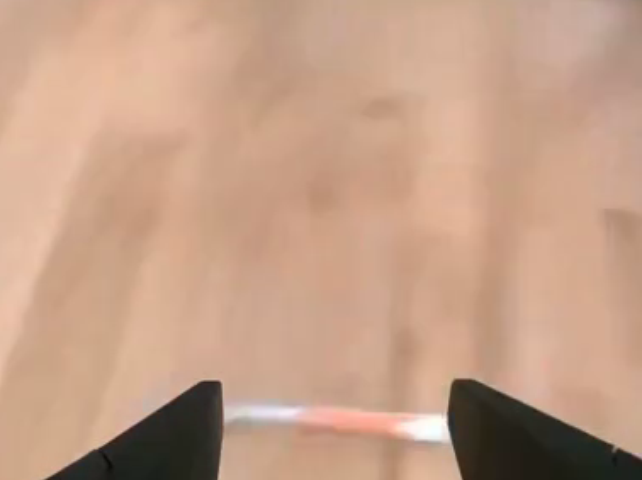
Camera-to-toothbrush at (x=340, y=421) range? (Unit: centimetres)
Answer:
~27.3 cm
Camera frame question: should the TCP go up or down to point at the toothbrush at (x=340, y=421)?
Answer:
down
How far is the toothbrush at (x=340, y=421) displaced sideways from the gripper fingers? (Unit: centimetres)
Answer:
1.8 cm right
